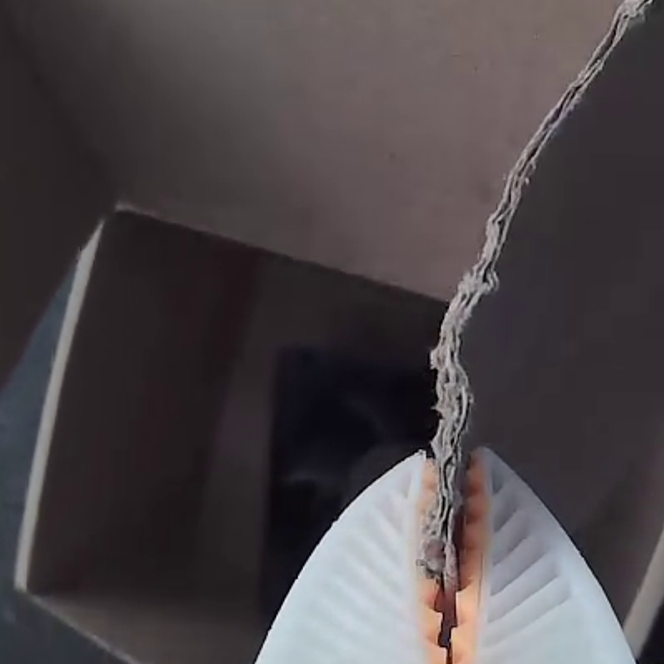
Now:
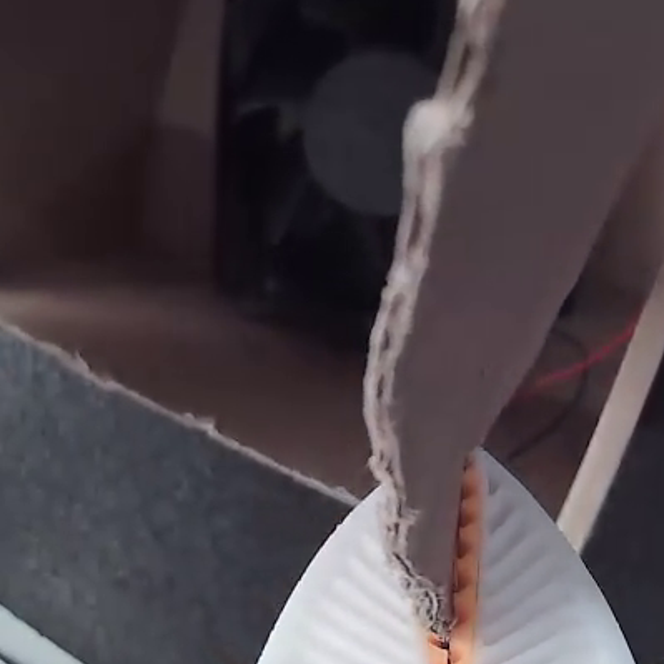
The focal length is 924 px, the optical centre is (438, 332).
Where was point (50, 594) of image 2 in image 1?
out of view
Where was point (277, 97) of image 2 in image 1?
[316, 468]
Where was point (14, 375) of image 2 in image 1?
[68, 645]
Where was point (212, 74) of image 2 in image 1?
[258, 428]
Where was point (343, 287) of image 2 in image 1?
hidden
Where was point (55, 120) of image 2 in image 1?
[125, 461]
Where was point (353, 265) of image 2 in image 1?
hidden
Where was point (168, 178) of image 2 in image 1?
[217, 511]
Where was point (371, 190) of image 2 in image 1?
hidden
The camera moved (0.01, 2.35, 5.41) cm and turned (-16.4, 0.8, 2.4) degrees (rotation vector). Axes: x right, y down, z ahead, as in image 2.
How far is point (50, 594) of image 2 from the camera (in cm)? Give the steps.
Match in image 1: out of view, so can't triangulate
Depth by eye ≈ 34.7 cm
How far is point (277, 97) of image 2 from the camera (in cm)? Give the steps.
Match in image 1: (316, 468)
Lens distortion: too large to triangulate
Depth by eye ≈ 22.7 cm
